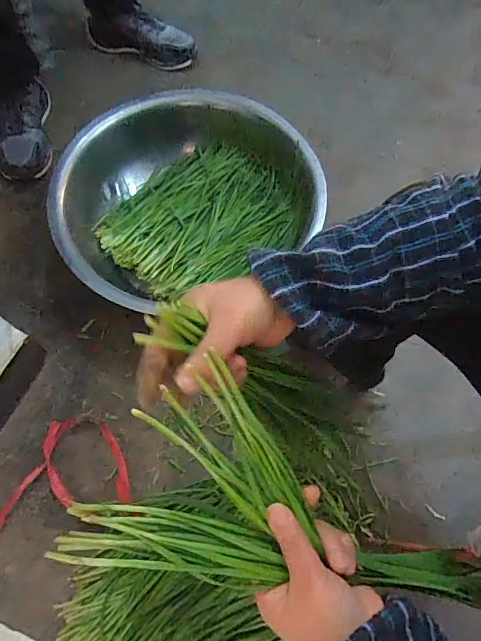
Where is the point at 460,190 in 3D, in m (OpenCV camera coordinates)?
(0.164, -0.097, 0.328)

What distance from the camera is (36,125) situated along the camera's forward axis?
966mm

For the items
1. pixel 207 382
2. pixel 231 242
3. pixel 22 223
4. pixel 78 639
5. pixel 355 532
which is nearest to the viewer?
pixel 207 382

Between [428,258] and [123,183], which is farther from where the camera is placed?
[123,183]

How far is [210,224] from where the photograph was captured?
0.857m

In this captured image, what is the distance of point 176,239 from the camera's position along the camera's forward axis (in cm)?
84.1

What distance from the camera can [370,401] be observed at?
2.665ft

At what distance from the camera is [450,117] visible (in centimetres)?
113.2

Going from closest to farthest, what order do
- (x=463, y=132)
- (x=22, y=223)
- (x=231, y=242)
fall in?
(x=231, y=242) < (x=22, y=223) < (x=463, y=132)

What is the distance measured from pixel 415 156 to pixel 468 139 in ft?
0.543

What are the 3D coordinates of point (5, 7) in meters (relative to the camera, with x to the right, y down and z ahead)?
(-0.452, -0.605, 0.848)

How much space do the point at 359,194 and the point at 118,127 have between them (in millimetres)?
554

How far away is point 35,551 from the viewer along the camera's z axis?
723 millimetres

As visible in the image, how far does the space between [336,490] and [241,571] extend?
0.495 metres

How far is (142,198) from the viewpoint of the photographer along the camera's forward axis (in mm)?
929

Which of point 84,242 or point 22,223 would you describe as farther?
point 22,223

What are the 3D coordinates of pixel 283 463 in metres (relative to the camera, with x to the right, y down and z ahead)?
(0.030, 0.100, 0.306)

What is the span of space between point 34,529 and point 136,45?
3.569 feet

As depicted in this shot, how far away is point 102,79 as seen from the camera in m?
1.147

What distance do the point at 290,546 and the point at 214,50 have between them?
133.1cm

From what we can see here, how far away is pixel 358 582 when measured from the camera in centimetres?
31.4

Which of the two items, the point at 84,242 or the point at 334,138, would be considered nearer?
the point at 84,242
